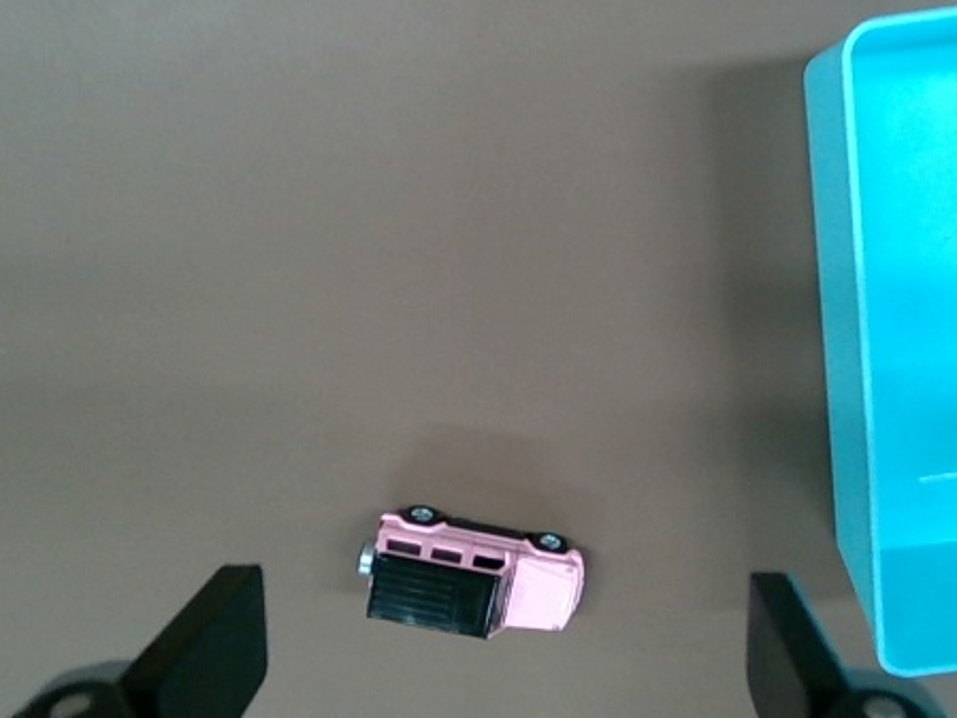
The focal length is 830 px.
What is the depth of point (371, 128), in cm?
45.6
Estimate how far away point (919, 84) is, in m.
0.446
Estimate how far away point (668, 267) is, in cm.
47.2
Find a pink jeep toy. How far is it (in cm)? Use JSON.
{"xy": [442, 572], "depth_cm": 46.2}
